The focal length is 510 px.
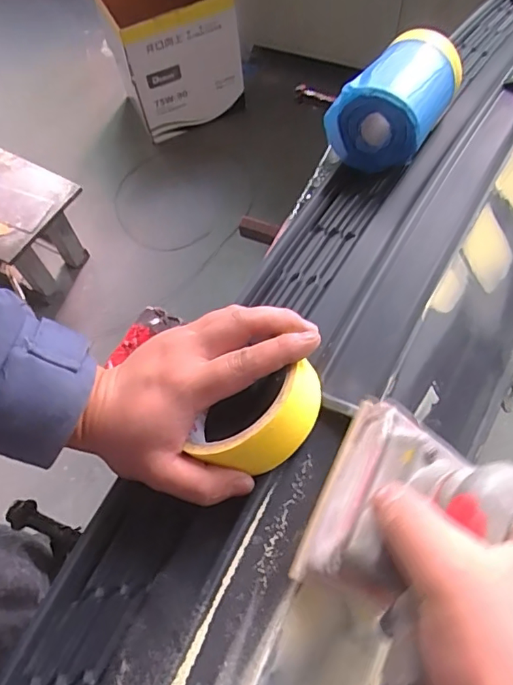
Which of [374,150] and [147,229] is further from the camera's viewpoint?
[147,229]

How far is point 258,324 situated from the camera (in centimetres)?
29.8

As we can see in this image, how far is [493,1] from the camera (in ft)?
1.841

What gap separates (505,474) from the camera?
0.725ft

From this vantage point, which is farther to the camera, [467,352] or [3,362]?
[467,352]

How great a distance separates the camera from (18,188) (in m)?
1.243

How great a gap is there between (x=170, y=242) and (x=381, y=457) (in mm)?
1270

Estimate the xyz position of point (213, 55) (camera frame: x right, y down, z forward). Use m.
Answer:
(-0.114, -0.759, 1.354)

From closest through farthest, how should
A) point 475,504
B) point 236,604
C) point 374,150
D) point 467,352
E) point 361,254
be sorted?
point 475,504
point 236,604
point 467,352
point 361,254
point 374,150

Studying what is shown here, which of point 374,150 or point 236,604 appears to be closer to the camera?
point 236,604

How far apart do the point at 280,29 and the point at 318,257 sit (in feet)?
4.558

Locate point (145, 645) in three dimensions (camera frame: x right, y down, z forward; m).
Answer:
(-0.061, 0.165, 0.278)

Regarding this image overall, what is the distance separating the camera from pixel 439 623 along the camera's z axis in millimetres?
178

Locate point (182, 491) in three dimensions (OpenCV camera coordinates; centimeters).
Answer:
(-4.1, 8.2, 28.2)

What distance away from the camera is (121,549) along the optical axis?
31.0 cm

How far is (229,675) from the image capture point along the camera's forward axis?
0.823 ft

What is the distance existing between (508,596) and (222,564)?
0.144 metres

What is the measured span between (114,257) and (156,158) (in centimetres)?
37.1

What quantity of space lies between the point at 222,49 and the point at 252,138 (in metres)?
0.277

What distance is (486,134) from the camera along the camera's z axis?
396mm

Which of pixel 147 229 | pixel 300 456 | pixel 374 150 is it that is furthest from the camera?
pixel 147 229

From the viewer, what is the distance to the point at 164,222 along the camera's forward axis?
1520mm

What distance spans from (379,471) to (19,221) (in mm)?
1178
